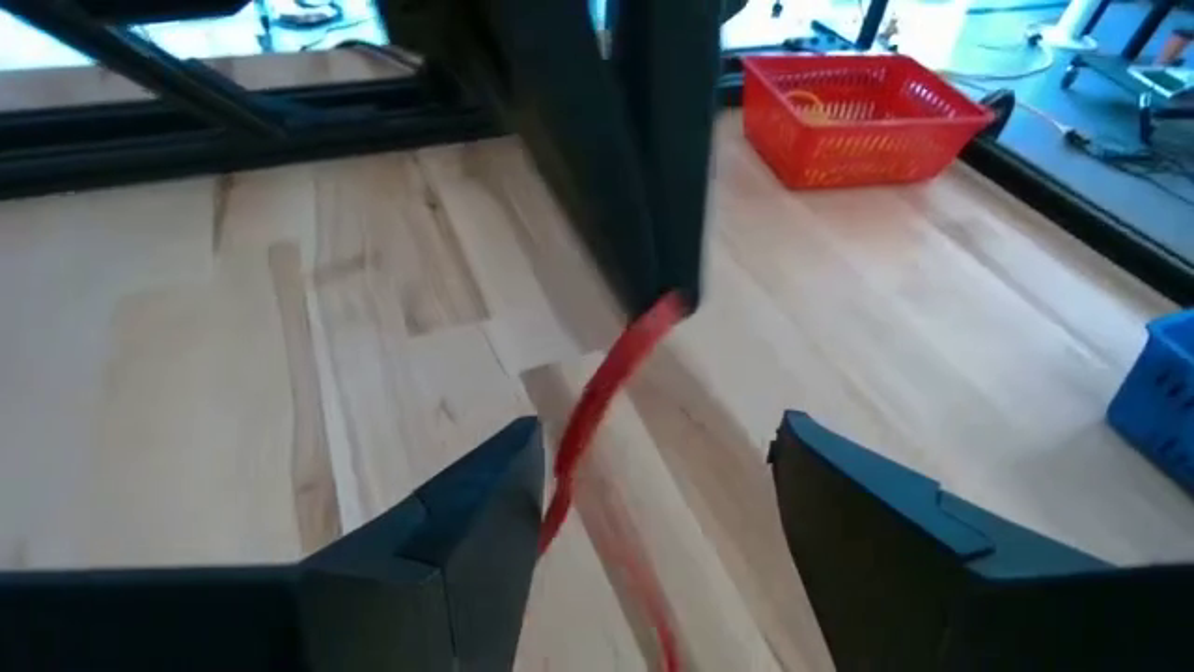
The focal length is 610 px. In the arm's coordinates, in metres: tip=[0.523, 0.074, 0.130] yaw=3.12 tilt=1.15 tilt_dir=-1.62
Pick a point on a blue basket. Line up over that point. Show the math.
Blue basket: pixel (1150, 413)
Spot straight below the gripper: (667, 439)
Offset right in the image ≈ 0.253 m
Offset up in the image ≈ 0.112 m
Image right, in the arm's axes = (cos(yaw), sin(yaw)) = (cos(3.12), sin(3.12)) = (-1.000, 0.022)
Image up, in the arm's axes = (-sin(yaw), cos(yaw)) = (-0.022, -1.000)
Move = offset right × image right + offset up × image up = 0.253 × (-1.000, 0.022) + 0.112 × (-0.022, -1.000) = (-0.255, -0.106) m
Goal = tip + move = (0.523, 0.074) + (-0.255, -0.106) = (0.268, -0.032) m
Distance to move = √((-0.255)² + (-0.106)²) = 0.276 m
Lined up already (within 0.02 m)? 0.276 ≥ 0.02, so no
